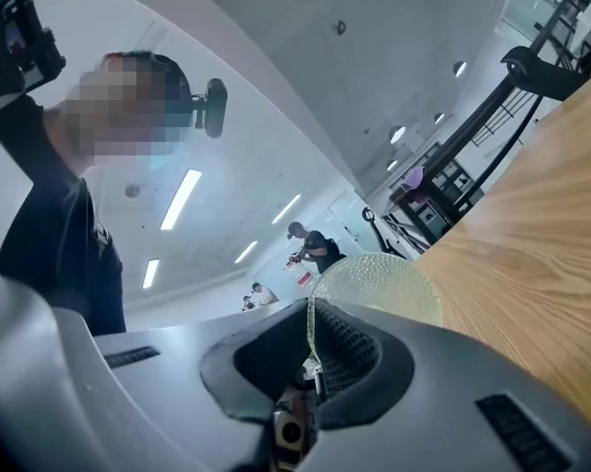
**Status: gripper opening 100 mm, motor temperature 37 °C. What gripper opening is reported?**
The reported gripper opening is 100 mm.

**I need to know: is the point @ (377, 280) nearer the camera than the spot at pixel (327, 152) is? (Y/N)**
Y

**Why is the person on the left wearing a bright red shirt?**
Their shirt is dark, not red.

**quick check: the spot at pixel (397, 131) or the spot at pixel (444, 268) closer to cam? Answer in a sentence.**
The spot at pixel (444, 268) is nearer the lens.

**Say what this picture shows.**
A gripper holds the edge of a pale yellowish, translucent textured object beside a wooden surface, with people in the room behind.

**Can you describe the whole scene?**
The view is tilted, looking out over a grey gripper with dark padded jaws at a pale, see-through textured object next to a wood-grain surface. A person in dark clothing and a cap stands close by on the left, and other people are further back. The room has white walls, strip lights on the ceiling and dark equipment at the upper right.

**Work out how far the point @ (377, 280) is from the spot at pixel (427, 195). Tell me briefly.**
29.7 inches

